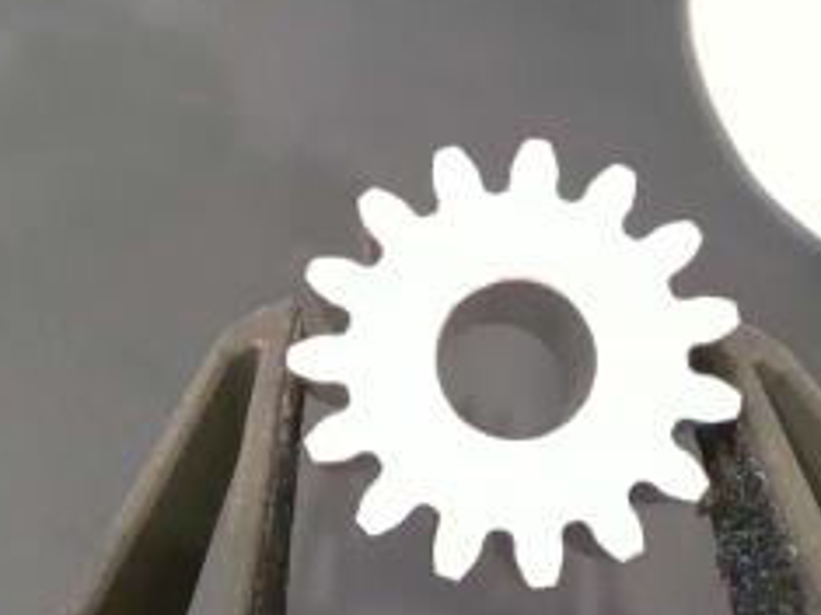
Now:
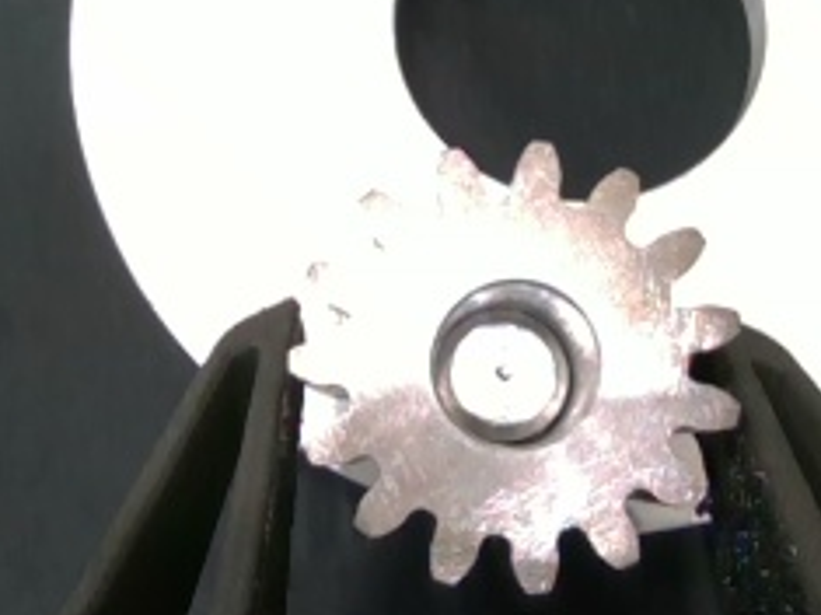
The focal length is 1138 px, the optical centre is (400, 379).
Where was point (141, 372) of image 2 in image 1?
[749, 211]
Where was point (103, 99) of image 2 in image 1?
[745, 37]
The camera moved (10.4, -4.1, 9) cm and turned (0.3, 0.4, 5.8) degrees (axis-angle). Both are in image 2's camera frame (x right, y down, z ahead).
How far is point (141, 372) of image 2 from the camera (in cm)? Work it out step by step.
In image 1: (749, 211)
Lens distortion: small
With the camera's turn undone = (749, 211) rotated by (-0.3, -0.4, -5.8) degrees = (722, 184)
Disparity in x = 722 − 141 = 581 px
Pixels from centre = 722 − 400 = 322 px
Depth = (focal length × move right − pixels from centre × move ahead) ÷ disparity = (1138 × 10.4 − 322 × 9) ÷ 581 = (11835.2 − 2898) ÷ 581 = 8937.2 ÷ 581 = 15.4 cm
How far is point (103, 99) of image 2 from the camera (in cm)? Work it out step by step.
In image 1: (745, 37)
Lens distortion: small
With the camera's turn undone = (745, 37) rotated by (-0.3, -0.4, -5.8) degrees = (700, 12)
Disparity in x = 700 − 103 = 597 px
Pixels from centre = 700 − 400 = 300 px
Depth = (focal length × move right − pixels from centre × move ahead) ÷ disparity = (1138 × 10.4 − 300 × 9) ÷ 597 = (11835.2 − 2700) ÷ 597 = 9135.2 ÷ 597 = 15.3 cm
